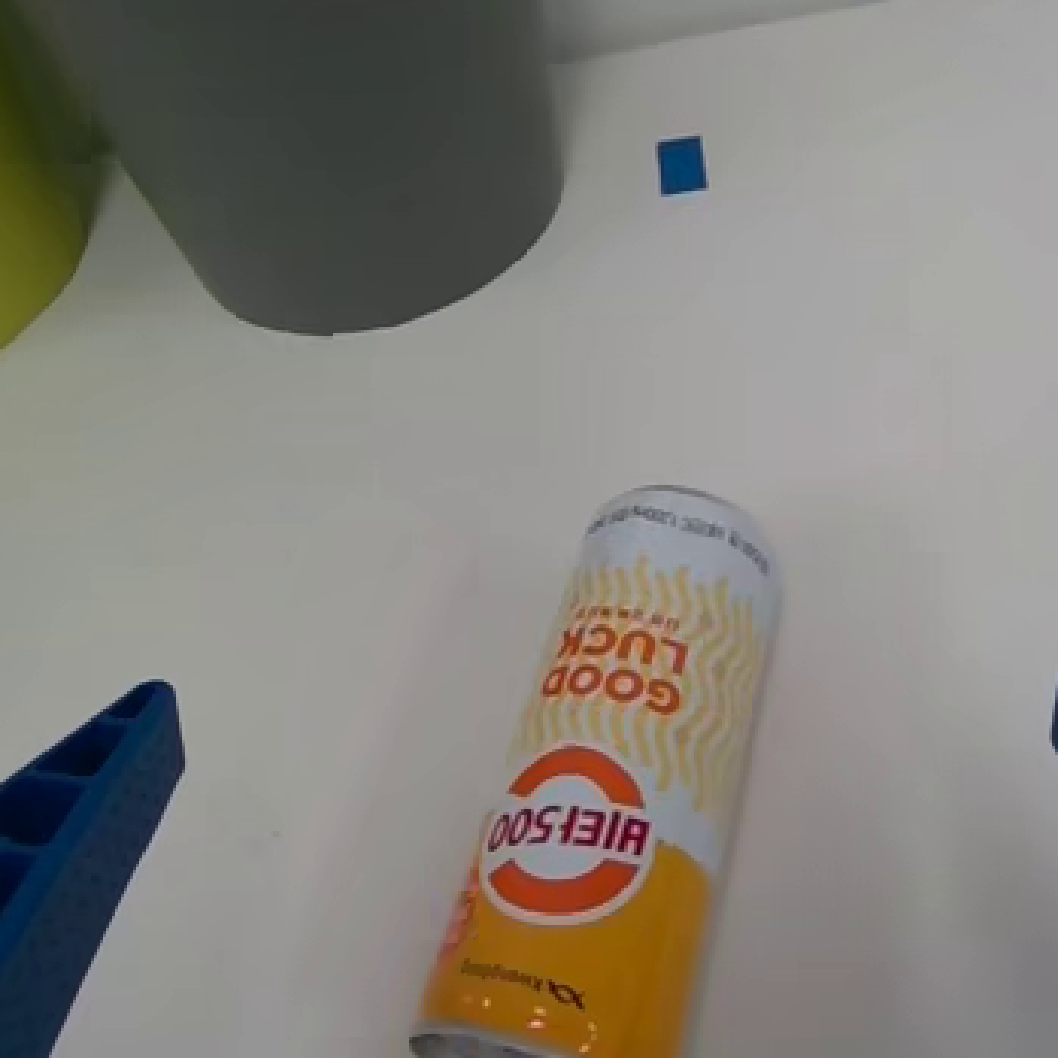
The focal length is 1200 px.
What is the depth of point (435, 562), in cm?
36.3
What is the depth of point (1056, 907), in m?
0.263
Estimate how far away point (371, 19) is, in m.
0.363
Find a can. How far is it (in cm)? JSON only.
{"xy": [598, 807], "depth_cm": 24.4}
